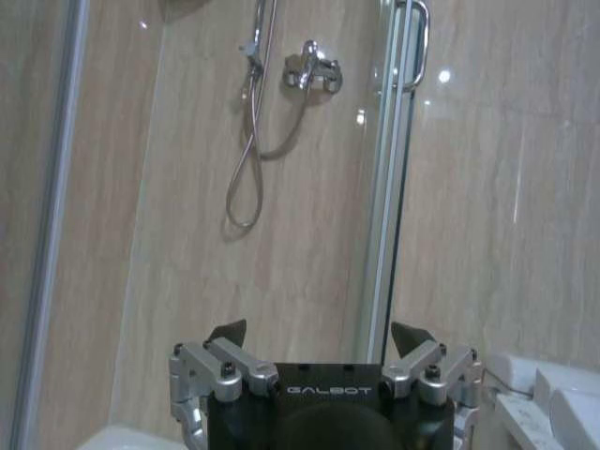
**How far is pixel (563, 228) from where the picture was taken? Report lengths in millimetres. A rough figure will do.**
approximately 970 mm

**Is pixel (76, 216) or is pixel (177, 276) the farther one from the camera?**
pixel (177, 276)

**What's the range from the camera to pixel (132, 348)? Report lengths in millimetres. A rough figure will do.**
approximately 1017 mm

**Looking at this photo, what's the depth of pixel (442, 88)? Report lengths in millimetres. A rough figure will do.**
approximately 1027 mm

